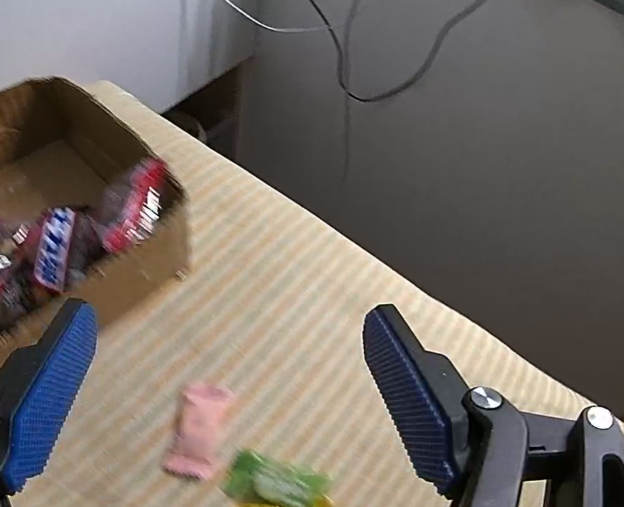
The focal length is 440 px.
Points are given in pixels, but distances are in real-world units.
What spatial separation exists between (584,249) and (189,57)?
1.986 ft

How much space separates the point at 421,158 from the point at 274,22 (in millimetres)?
288

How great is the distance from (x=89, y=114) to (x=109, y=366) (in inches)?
6.34

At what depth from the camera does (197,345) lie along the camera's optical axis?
0.762ft

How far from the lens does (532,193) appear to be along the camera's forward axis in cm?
53.4

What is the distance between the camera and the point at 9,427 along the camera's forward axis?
0.196 ft

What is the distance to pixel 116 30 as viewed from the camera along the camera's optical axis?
1.237 ft

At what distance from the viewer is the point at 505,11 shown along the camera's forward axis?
40.2 centimetres

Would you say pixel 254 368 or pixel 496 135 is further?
pixel 496 135

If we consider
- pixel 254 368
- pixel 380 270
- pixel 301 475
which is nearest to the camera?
pixel 301 475

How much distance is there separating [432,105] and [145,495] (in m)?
0.53

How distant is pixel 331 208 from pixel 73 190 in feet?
1.75

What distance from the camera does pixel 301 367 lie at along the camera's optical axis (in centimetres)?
23.8

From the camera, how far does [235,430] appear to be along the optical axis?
0.21 m

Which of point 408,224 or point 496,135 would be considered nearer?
point 496,135

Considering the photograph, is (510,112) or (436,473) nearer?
(436,473)

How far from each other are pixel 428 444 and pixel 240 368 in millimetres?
165

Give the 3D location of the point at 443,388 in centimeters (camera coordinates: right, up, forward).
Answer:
(2.8, -2.8, 8.5)

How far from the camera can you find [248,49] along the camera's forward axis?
61.4 centimetres

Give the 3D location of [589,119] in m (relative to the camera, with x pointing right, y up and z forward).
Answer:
(0.339, 0.140, 0.427)

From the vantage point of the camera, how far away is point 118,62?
40.9cm

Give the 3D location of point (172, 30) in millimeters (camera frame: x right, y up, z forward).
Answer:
(-159, 263, 451)

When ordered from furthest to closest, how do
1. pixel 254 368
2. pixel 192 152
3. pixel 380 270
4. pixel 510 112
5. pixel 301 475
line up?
pixel 510 112
pixel 192 152
pixel 380 270
pixel 254 368
pixel 301 475
